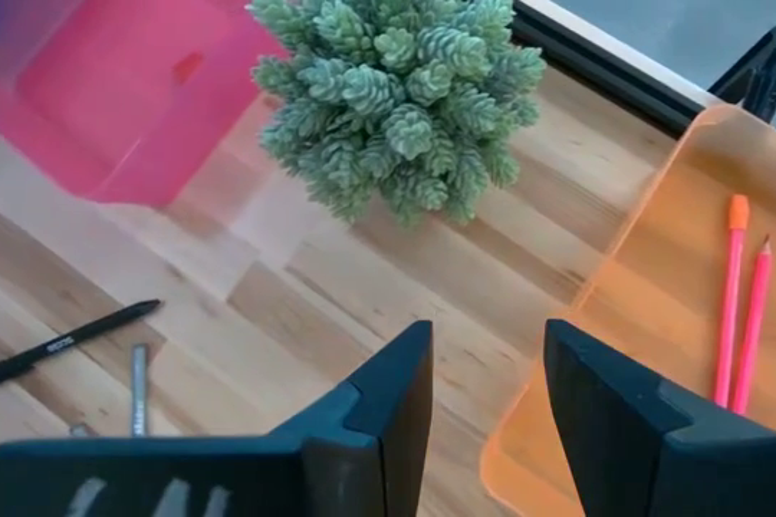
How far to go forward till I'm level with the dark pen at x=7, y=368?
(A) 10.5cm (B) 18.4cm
(B) 18.4cm
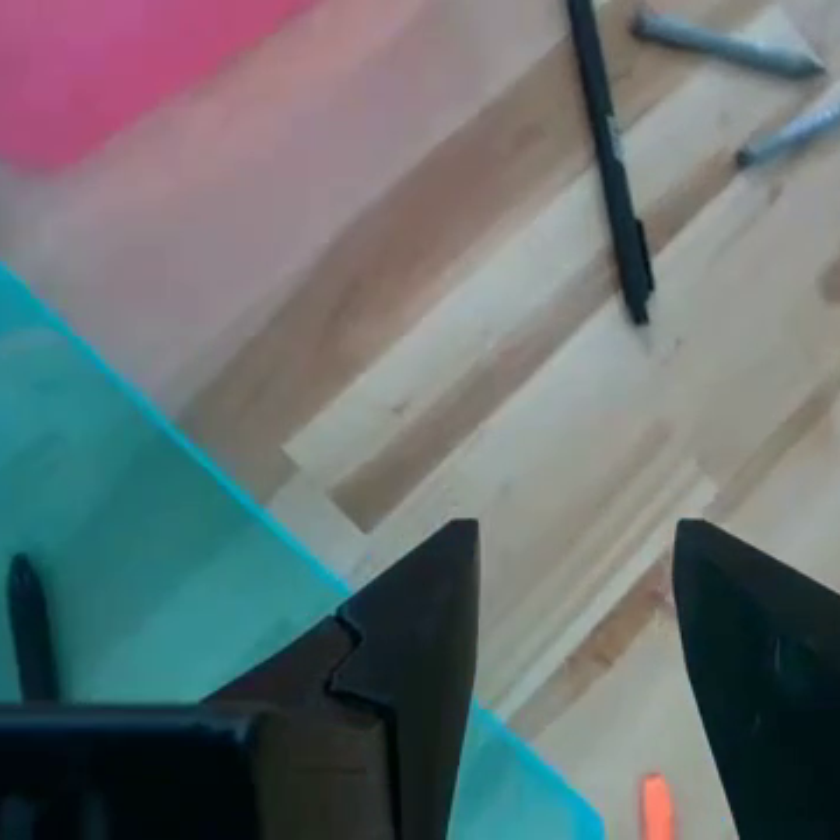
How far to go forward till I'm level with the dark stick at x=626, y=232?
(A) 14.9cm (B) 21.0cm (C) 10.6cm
(B) 21.0cm
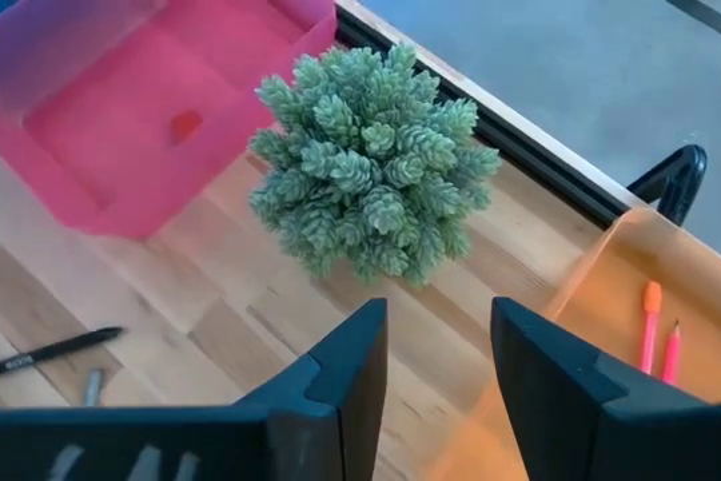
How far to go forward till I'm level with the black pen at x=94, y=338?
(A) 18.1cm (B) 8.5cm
(A) 18.1cm
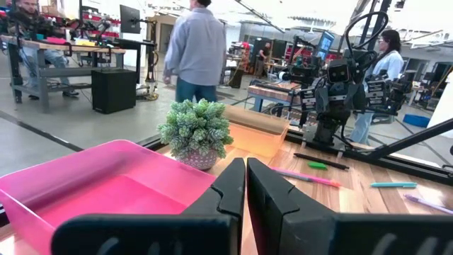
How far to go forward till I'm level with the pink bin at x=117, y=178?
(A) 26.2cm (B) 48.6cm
(A) 26.2cm
